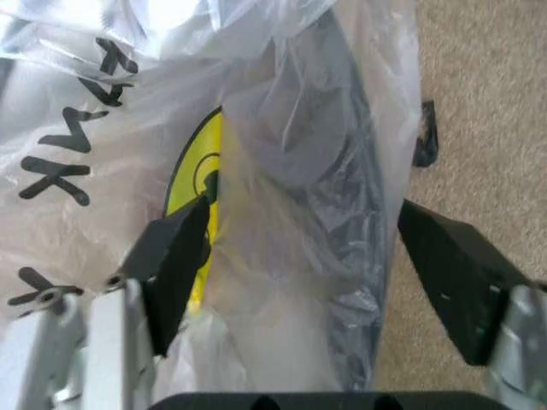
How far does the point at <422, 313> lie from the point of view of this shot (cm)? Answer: 29.7 cm
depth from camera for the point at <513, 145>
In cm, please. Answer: 29.0 cm
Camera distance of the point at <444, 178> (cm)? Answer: 30.9 cm
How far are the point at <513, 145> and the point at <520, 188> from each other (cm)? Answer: 3.5 cm
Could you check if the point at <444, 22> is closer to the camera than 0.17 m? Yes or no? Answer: no
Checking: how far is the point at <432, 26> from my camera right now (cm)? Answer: 32.5 cm
